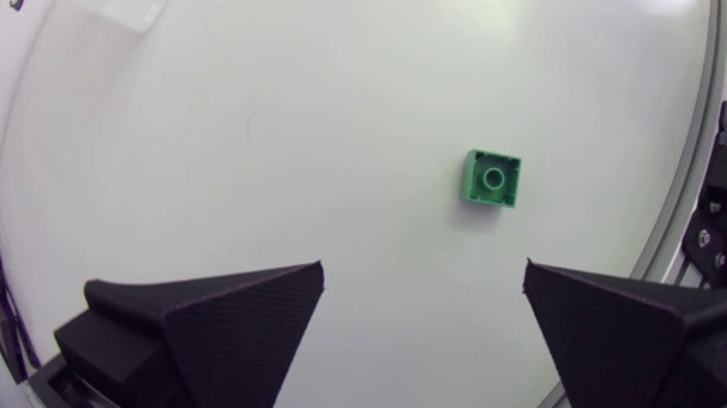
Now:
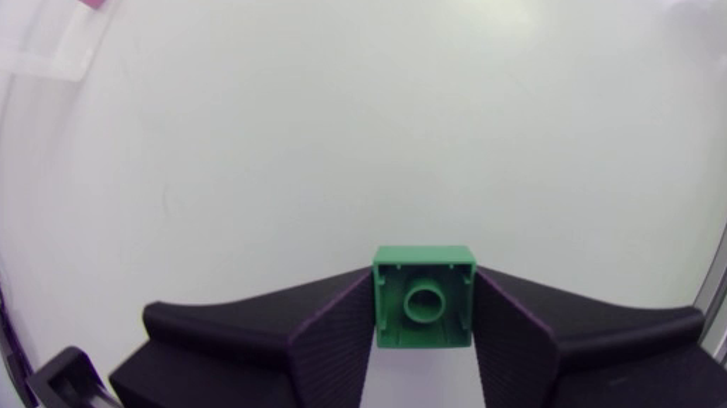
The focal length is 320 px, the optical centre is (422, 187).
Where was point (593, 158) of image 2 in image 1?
[569, 111]
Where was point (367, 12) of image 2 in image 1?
[423, 5]
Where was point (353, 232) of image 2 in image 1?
[412, 146]
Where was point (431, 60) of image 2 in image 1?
[466, 41]
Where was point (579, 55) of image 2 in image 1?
[561, 46]
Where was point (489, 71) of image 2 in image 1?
[502, 51]
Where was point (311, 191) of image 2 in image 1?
[383, 118]
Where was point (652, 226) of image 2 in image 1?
[613, 162]
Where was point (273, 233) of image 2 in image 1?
[351, 147]
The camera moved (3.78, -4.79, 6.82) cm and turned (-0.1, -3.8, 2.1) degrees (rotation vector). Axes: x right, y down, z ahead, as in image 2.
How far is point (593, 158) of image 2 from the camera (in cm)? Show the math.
In image 1: (569, 111)
Lens distortion: too large to triangulate
Depth by eye ≈ 14.5 cm
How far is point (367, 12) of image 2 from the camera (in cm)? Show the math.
In image 1: (423, 5)
Lens distortion: too large to triangulate
Depth by eye ≈ 14.4 cm
